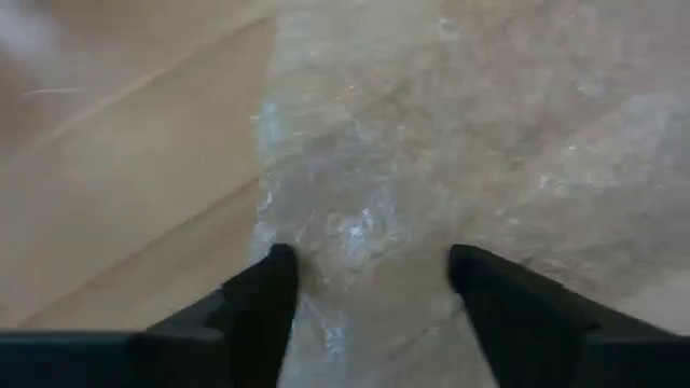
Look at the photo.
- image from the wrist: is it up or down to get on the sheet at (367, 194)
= up
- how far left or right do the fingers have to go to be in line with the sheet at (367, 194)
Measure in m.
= left by 0.005
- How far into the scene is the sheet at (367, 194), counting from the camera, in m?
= 0.098
